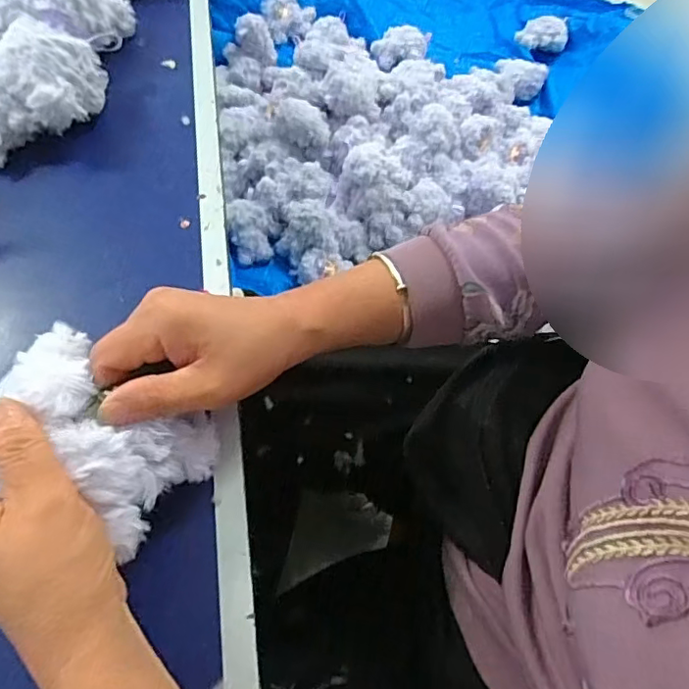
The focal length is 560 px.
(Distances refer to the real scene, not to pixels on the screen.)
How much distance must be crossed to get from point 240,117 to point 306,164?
0.575ft

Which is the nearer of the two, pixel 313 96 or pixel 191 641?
pixel 191 641

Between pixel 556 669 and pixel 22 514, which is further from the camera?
pixel 556 669

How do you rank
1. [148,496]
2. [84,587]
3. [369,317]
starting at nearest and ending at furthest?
[84,587] → [148,496] → [369,317]

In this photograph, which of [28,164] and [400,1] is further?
[400,1]

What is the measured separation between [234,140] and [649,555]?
3.411 feet

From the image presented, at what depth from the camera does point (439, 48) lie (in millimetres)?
1387

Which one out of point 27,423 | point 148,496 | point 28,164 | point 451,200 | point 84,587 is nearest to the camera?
point 84,587

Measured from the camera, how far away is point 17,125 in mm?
447

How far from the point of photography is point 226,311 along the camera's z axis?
32.3cm

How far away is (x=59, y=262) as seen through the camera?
0.431 metres

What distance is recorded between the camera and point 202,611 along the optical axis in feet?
1.076

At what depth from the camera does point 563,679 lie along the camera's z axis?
1.047ft

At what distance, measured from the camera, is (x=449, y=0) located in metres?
1.428

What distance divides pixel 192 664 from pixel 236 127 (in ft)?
3.283

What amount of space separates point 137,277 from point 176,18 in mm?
323

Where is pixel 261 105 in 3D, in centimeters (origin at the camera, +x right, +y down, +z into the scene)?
(-17.3, -49.7, 114.0)

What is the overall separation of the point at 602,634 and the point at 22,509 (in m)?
0.265

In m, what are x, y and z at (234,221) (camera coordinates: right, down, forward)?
(-0.210, -0.238, 1.057)

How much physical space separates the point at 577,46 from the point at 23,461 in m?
1.551

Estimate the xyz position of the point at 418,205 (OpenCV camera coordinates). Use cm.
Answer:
(13.8, -26.3, 104.3)

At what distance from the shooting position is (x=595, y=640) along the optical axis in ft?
0.852

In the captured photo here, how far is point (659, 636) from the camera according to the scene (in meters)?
0.231
